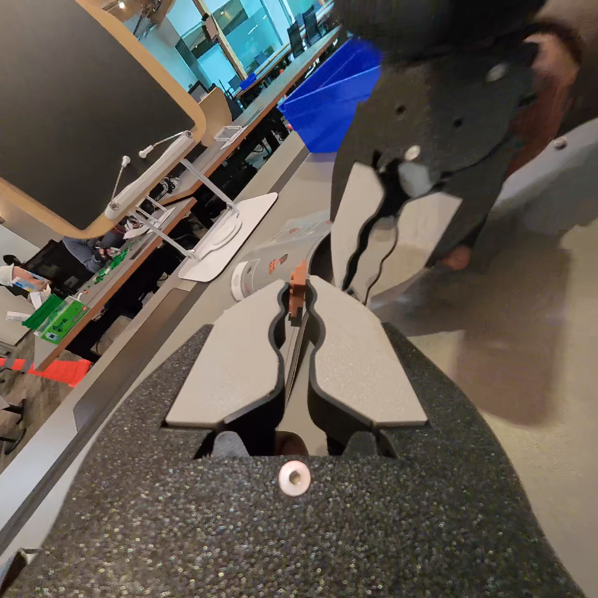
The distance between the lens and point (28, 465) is 15.6 inches.
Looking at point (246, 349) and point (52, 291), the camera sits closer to point (246, 349).
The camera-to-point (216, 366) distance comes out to 3.1 inches.
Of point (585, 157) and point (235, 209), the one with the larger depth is point (235, 209).
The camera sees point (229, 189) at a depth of 87.8 inches.
